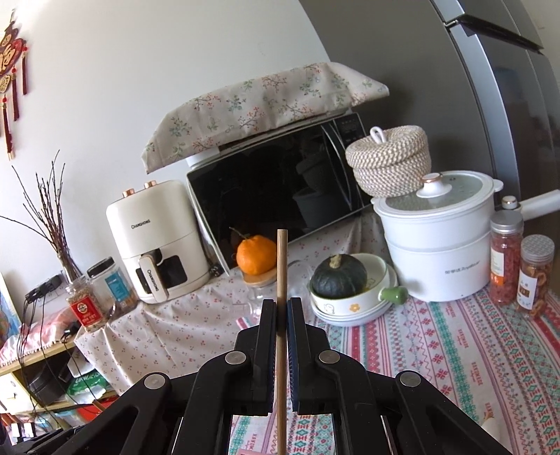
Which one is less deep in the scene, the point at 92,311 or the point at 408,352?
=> The point at 408,352
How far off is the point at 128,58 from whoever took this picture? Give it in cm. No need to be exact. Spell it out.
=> Sixty-eight centimetres
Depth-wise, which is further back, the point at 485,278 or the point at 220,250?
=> The point at 220,250
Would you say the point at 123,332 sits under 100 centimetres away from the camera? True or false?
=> True
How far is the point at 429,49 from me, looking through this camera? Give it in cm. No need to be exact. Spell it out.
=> Forty-four centimetres
